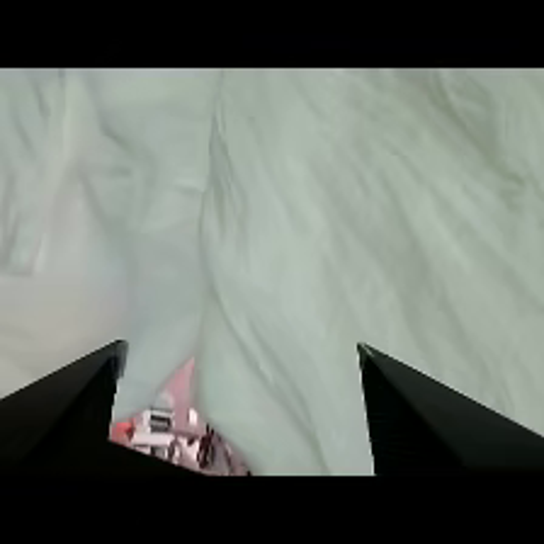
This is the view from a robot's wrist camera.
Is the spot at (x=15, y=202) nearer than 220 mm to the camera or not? No.
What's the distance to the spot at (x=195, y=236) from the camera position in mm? 388
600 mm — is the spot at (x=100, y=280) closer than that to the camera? Yes.
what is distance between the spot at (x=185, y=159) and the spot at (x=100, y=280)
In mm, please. 107
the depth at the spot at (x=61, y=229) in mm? 402
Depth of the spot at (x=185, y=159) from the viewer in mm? 403
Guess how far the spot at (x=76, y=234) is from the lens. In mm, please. 399
